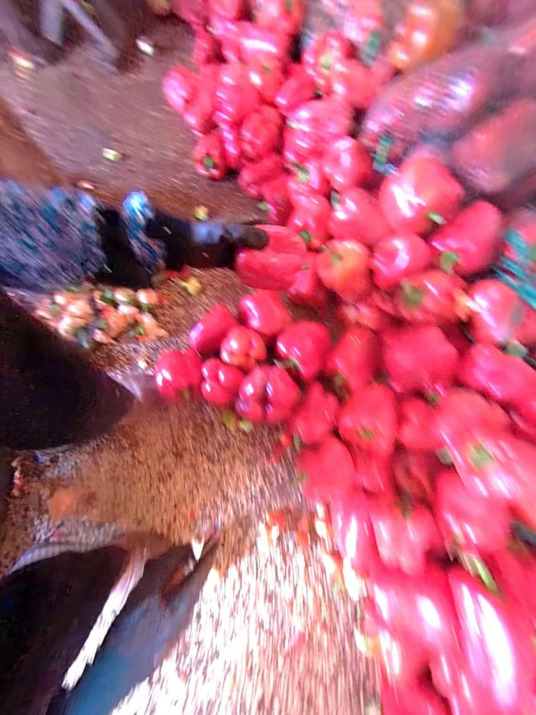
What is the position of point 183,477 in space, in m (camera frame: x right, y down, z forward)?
(-0.165, 0.231, 0.486)

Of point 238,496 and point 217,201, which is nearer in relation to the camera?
point 238,496

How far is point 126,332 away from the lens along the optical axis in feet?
1.872

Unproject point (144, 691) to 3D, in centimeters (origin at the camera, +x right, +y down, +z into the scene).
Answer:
(-19.7, 53.1, 40.0)

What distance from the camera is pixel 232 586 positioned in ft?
1.469

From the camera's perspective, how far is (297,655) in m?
0.422

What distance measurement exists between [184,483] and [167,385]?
7.61 inches

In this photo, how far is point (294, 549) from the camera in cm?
46.3

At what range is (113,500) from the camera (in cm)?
47.5

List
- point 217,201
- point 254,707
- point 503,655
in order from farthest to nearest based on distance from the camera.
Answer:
point 217,201, point 254,707, point 503,655

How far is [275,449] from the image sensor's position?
1.657 feet

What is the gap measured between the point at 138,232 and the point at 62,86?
1.019 m

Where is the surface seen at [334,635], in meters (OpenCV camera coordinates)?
(0.113, 0.474, 0.428)

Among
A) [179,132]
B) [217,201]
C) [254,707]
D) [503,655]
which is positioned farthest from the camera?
[179,132]

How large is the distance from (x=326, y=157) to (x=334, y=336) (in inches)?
14.83

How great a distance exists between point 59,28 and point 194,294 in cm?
121.1

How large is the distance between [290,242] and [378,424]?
1.169ft

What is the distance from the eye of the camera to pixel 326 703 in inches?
15.73

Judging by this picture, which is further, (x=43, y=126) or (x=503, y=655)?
(x=43, y=126)

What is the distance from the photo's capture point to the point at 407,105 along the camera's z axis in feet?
1.334

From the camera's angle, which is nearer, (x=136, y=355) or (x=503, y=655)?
(x=503, y=655)

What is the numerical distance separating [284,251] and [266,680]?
2.249ft

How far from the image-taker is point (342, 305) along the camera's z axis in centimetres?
57.0
